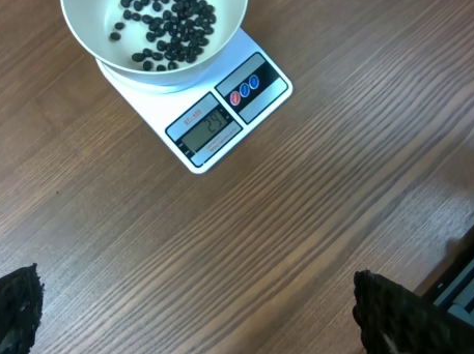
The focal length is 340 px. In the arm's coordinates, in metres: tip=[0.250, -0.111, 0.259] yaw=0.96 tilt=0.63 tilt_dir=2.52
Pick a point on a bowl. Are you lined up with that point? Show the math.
Bowl: pixel (92, 8)
Where the gripper would land if lowered straight down: (201, 242)
Error right in the picture: about -0.112 m
Error up in the picture: about 0.231 m
Picture right, in the arm's axes = (cos(yaw), sin(yaw)) = (cos(0.96), sin(0.96)) = (0.574, 0.819)
Picture up, in the arm's axes = (-sin(yaw), cos(yaw)) = (-0.819, 0.574)
Move = error right * picture right + error up * picture up = -0.112 * (0.574, 0.819) + 0.231 * (-0.819, 0.574) = (-0.253, 0.041) m
Goal = tip + move = (0.250, -0.111) + (-0.253, 0.041) = (-0.003, -0.070) m
Length of the move = sqrt((-0.253)^2 + 0.041^2) = 0.256 m
Lined up (within 0.02 m)? 0.256 >= 0.02, so no
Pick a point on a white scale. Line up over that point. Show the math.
White scale: pixel (202, 117)
Where the gripper would land if lowered straight down: (201, 242)
Error right in the picture: about -0.001 m
Error up in the picture: about 0.134 m
Picture right, in the arm's axes = (cos(yaw), sin(yaw)) = (cos(0.96), sin(0.96)) = (0.574, 0.819)
Picture up, in the arm's axes = (-sin(yaw), cos(yaw)) = (-0.819, 0.574)
Move = error right * picture right + error up * picture up = -0.001 * (0.574, 0.819) + 0.134 * (-0.819, 0.574) = (-0.110, 0.076) m
Goal = tip + move = (0.250, -0.111) + (-0.110, 0.076) = (0.140, -0.035) m
Length of the move = sqrt((-0.110)^2 + 0.076^2) = 0.134 m
Lined up to begin with (within 0.02 m)? 0.134 >= 0.02, so no
